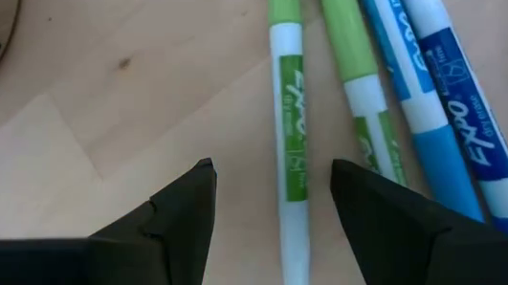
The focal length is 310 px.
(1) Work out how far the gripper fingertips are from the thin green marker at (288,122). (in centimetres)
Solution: It measures 1.9 cm.
